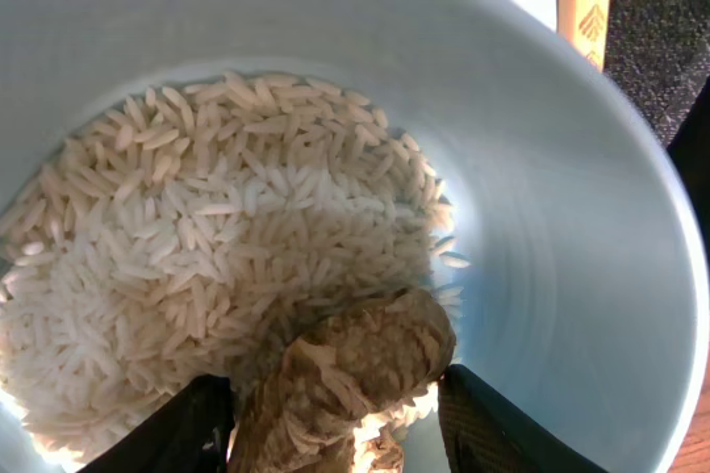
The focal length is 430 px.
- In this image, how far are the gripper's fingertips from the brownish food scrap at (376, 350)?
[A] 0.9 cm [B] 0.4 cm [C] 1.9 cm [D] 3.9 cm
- [C]
